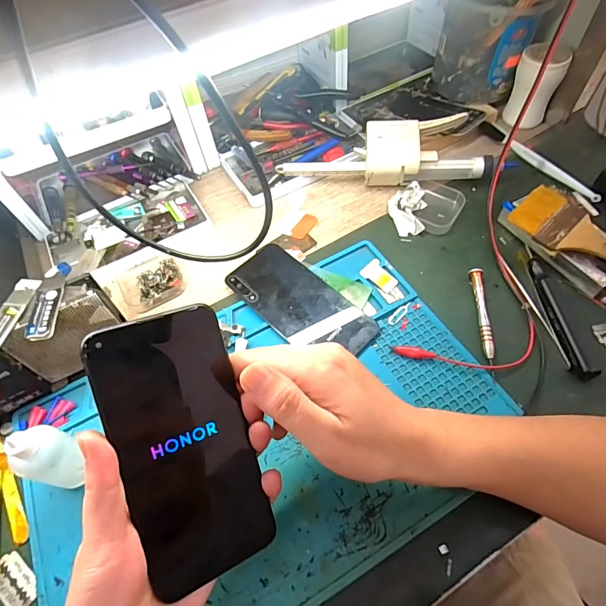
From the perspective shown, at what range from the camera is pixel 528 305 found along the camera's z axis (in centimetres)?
37.2

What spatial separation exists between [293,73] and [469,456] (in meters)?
0.544

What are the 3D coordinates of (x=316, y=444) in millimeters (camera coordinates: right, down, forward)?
(7, 77, 214)

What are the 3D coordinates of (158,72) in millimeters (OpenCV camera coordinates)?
(-150, -240, 407)

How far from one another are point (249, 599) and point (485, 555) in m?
0.165

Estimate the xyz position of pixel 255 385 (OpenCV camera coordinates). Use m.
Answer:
(-0.026, 0.045, 0.213)

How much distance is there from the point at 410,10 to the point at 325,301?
0.523 metres

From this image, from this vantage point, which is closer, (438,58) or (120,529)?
(120,529)

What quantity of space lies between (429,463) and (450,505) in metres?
0.083

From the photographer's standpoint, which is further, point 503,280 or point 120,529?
point 503,280

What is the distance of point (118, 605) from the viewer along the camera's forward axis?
0.197 metres

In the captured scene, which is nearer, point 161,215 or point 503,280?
point 503,280

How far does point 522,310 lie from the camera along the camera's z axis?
1.222 ft

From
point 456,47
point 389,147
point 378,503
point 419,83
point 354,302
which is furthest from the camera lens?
point 419,83

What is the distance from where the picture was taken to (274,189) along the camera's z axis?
1.607ft

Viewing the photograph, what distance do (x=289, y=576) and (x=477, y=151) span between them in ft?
1.672

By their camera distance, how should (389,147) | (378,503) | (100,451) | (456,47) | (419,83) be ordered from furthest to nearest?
(419,83), (456,47), (389,147), (378,503), (100,451)

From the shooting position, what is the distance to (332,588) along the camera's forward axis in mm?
267

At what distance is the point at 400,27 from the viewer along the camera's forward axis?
24.64 inches

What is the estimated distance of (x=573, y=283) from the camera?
381 mm

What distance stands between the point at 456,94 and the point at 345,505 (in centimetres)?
52.9

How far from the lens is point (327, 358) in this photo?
23.2cm

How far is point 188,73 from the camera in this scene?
1.381 feet
